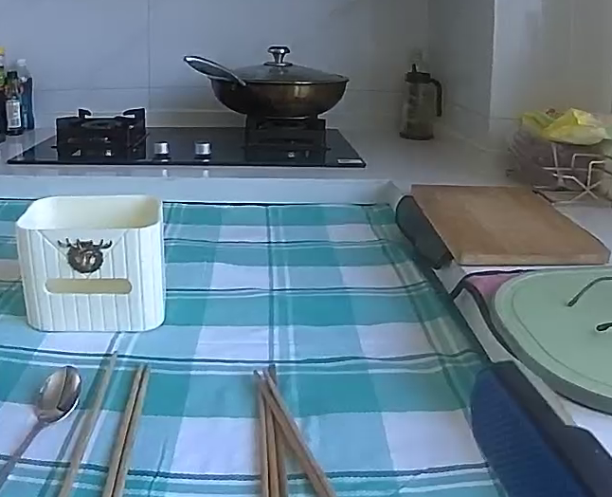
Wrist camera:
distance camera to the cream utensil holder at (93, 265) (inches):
23
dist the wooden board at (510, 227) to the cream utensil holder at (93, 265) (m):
0.54
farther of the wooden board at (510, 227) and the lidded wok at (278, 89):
lidded wok
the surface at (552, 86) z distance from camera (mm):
1111
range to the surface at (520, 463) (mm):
99
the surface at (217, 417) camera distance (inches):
20
